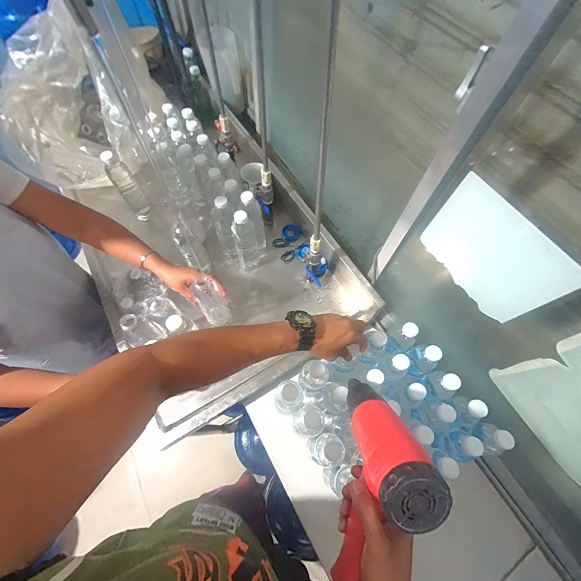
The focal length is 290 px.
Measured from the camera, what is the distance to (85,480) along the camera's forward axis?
0.26m

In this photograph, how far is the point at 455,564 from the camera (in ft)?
2.11

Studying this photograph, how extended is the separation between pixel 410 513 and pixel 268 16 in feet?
3.48

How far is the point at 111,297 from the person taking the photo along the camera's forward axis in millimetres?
822

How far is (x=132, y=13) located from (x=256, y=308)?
141.6 cm

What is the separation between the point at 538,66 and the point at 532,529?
89.9 centimetres

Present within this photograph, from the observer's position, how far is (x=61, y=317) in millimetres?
745

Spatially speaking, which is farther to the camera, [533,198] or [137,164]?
[137,164]

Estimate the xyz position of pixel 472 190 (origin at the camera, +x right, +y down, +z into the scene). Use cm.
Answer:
(27.3, -15.0, 43.0)

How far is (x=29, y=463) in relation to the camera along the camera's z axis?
23.3cm

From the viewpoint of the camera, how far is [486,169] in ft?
2.10

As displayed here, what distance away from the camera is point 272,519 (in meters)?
1.04

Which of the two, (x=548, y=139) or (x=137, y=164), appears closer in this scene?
(x=548, y=139)

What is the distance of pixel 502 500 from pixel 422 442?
0.38m

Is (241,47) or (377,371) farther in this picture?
(241,47)

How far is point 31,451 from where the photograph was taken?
0.23m

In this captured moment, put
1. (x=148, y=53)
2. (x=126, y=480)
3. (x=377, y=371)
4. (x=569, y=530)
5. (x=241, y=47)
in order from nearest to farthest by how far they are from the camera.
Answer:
(x=377, y=371) < (x=569, y=530) < (x=241, y=47) < (x=148, y=53) < (x=126, y=480)

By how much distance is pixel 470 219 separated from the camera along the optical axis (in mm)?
457

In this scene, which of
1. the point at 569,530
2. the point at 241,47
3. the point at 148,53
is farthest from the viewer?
the point at 148,53

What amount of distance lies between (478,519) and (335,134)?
1.04 metres

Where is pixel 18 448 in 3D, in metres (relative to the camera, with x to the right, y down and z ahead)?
(-0.218, 0.126, 0.230)

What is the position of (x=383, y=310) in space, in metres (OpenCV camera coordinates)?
(0.253, 0.054, 0.783)

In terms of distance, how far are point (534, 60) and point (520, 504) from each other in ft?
2.87
